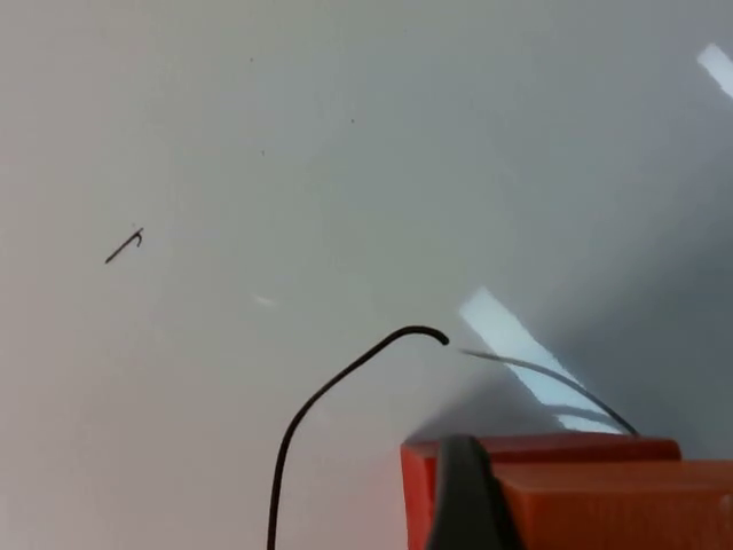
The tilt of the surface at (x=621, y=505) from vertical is 80 degrees.
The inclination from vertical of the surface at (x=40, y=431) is 90 degrees.
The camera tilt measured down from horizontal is 79 degrees.
